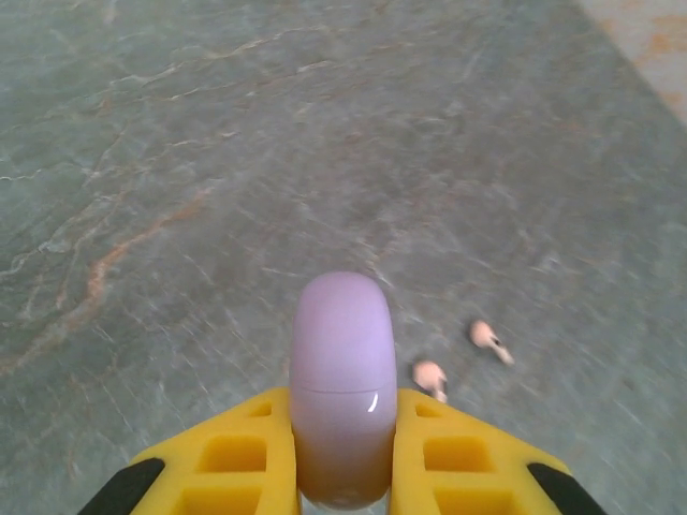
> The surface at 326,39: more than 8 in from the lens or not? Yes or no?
Yes
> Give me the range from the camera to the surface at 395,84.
Roughly 14.3 in
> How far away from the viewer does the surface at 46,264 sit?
Roughly 8.2 in
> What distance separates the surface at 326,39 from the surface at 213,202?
Roughly 7.7 in
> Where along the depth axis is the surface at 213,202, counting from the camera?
Roughly 10.0 in
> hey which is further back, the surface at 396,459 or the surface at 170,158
The surface at 170,158
